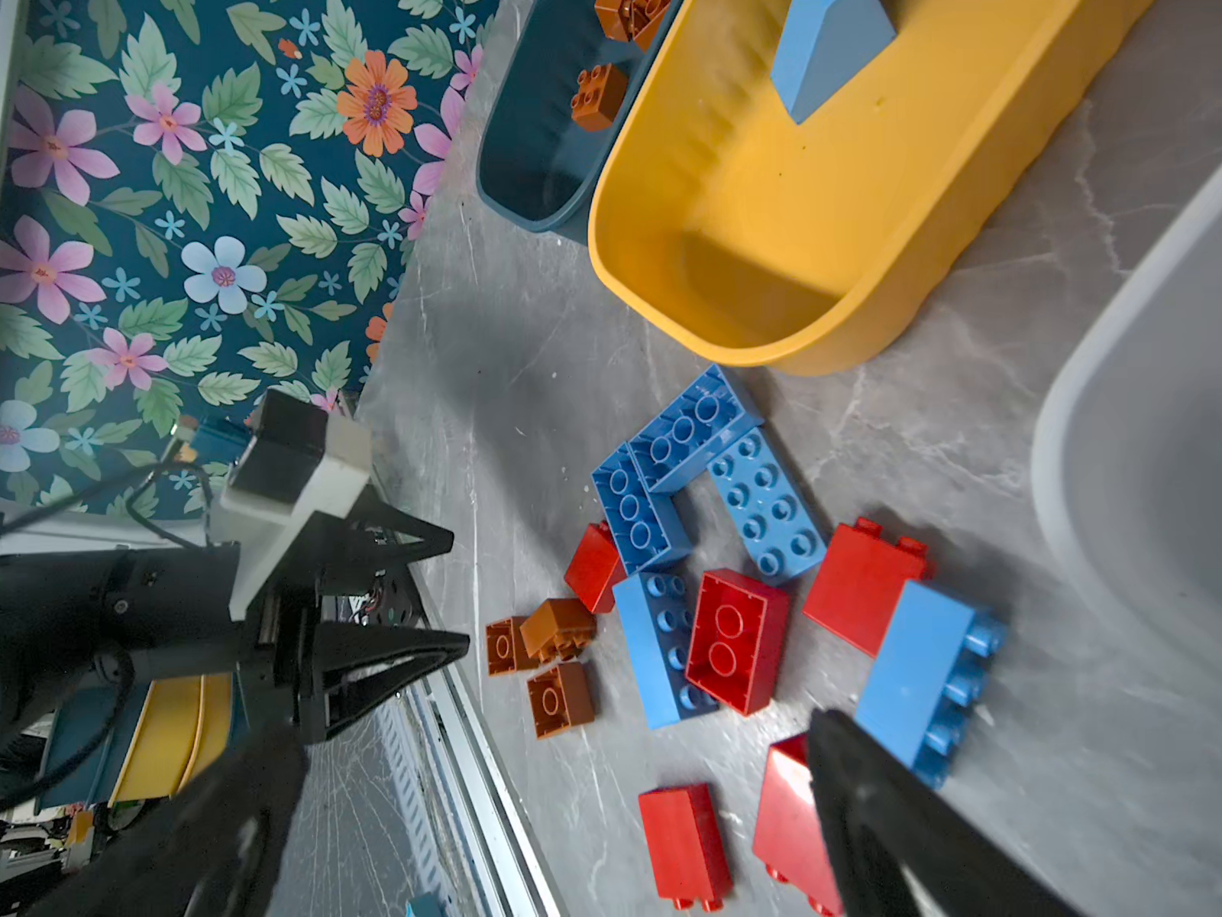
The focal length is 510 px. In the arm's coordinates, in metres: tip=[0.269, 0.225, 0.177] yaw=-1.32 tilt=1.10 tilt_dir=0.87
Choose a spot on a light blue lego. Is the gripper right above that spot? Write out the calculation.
Light blue lego: pixel (926, 682)
Going straight down, the gripper lands at: (866, 694)
Gap right in the image: about 0.028 m
Gap up in the image: about 0.006 m
Image right, in the arm's axes = (cos(yaw), sin(yaw)) = (cos(-1.32), sin(-1.32)) = (0.248, -0.969)
Image up, in the arm's axes = (-sin(yaw), cos(yaw)) = (0.969, 0.248)
Move = gap right * image right + gap up * image up = 0.028 * (0.248, -0.969) + 0.006 * (0.969, 0.248) = (0.013, -0.026) m
Target = tip + move = (0.269, 0.225) + (0.013, -0.026) = (0.282, 0.199) m
Distance to move = sqrt(0.013^2 + (-0.026)^2) = 0.029 m
Lined up (within 0.02 m)? 0.029 >= 0.02, so no
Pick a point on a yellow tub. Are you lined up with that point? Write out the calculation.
Yellow tub: pixel (778, 237)
Going straight down, the gripper lands at: (866, 694)
Gap right in the image: about 0.002 m
Gap up in the image: about 0.197 m
Image right, in the arm's axes = (cos(yaw), sin(yaw)) = (cos(-1.32), sin(-1.32)) = (0.248, -0.969)
Image up, in the arm's axes = (-sin(yaw), cos(yaw)) = (0.969, 0.248)
Move = gap right * image right + gap up * image up = 0.002 * (0.248, -0.969) + 0.197 * (0.969, 0.248) = (0.191, 0.047) m
Target = tip + move = (0.269, 0.225) + (0.191, 0.047) = (0.460, 0.272) m
Distance to move = sqrt(0.191^2 + 0.047^2) = 0.197 m
Lined up (within 0.02 m)? 0.197 >= 0.02, so no
